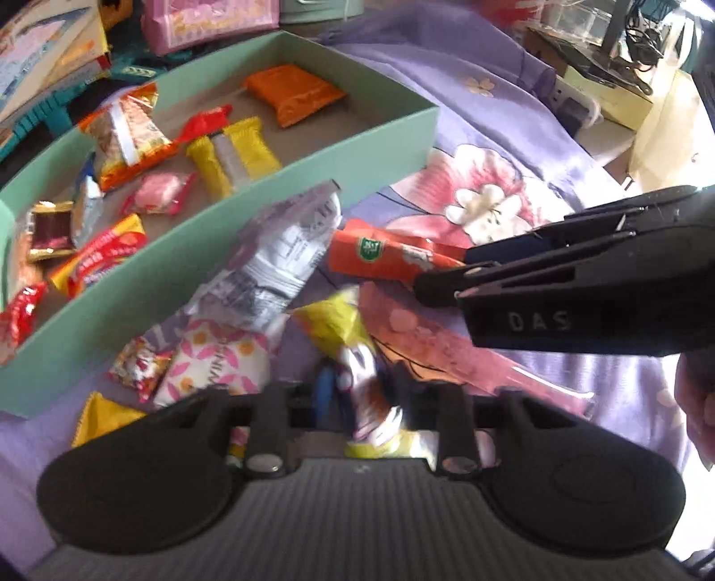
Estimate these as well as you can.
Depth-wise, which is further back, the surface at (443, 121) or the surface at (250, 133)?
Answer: Between the surface at (443, 121) and the surface at (250, 133), the object deeper in the scene is the surface at (443, 121).
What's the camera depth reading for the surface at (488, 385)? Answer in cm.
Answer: The camera sees the surface at (488, 385) at a depth of 15.9 centimeters.
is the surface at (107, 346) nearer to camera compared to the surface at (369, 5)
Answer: Yes.
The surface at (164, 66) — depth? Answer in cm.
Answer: In camera coordinates, the surface at (164, 66) has a depth of 35.1 centimeters.
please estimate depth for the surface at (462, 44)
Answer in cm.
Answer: From where the picture was taken, the surface at (462, 44) is about 38.0 centimeters away.
